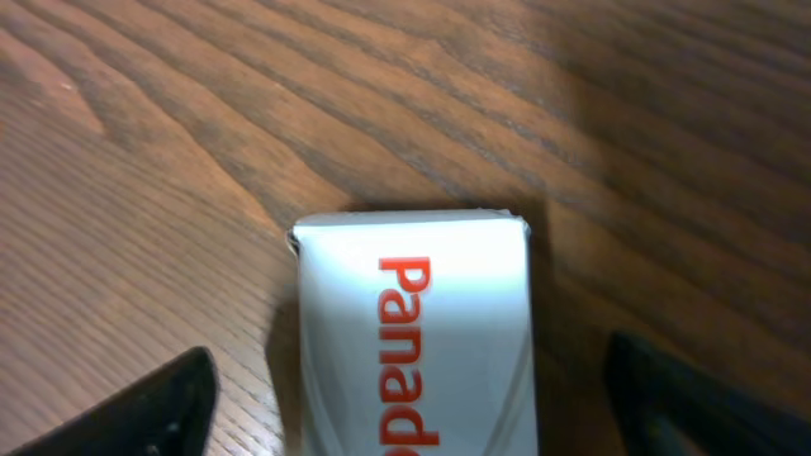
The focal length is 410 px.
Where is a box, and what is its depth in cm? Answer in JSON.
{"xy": [418, 369], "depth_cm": 8.0}
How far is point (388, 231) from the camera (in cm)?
8.6
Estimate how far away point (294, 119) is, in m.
0.121
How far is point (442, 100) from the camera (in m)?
0.114
